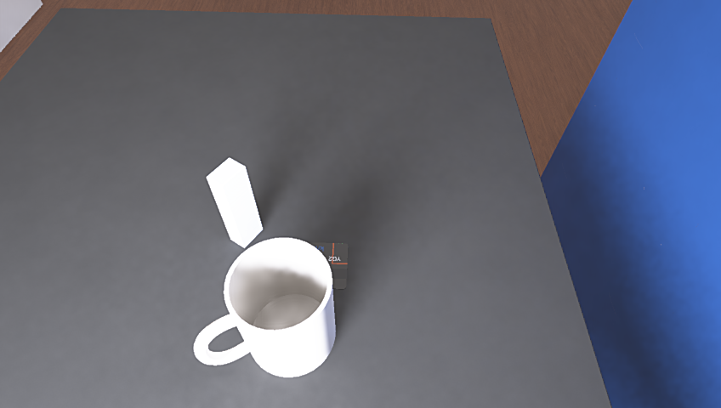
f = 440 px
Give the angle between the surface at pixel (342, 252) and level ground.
0 deg
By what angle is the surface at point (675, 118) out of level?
90 deg
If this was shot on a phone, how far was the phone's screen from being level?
38 deg
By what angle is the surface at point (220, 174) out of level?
0 deg
